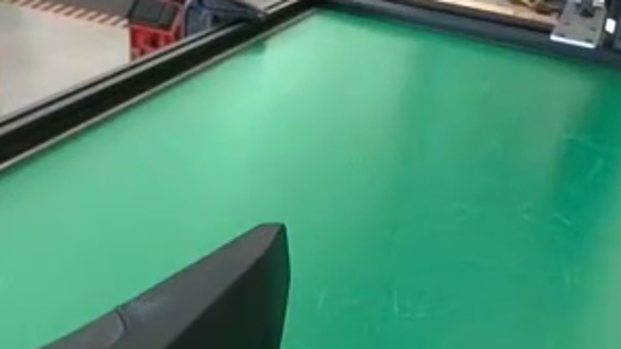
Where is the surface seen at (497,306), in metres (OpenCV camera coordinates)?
(0.095, 0.067, 0.333)

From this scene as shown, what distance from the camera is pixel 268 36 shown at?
26.99 inches

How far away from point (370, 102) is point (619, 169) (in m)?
0.20

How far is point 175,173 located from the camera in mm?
434

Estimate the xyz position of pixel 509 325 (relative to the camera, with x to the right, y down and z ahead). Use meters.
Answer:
(0.098, 0.074, 0.323)

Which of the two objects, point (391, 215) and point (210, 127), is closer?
point (391, 215)

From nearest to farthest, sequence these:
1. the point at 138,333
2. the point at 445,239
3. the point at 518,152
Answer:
the point at 138,333
the point at 445,239
the point at 518,152

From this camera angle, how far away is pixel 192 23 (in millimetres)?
695

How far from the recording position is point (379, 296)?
1.118 ft

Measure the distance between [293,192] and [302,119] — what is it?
105mm

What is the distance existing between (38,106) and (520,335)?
1.121 feet

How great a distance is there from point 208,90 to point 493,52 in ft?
1.01

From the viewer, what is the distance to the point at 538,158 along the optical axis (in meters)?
0.47

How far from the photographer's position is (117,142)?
0.47 metres

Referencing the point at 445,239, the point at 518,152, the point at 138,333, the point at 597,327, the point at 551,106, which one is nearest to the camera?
the point at 138,333

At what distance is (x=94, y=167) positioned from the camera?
439 millimetres

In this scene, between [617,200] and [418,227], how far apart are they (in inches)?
5.75

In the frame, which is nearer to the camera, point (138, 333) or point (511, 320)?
point (138, 333)

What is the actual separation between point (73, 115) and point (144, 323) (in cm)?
43.6

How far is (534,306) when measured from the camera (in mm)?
333

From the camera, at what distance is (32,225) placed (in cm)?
38.9

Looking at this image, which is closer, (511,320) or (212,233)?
(511,320)

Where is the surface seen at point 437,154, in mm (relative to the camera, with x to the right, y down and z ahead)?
(91, -14, 472)
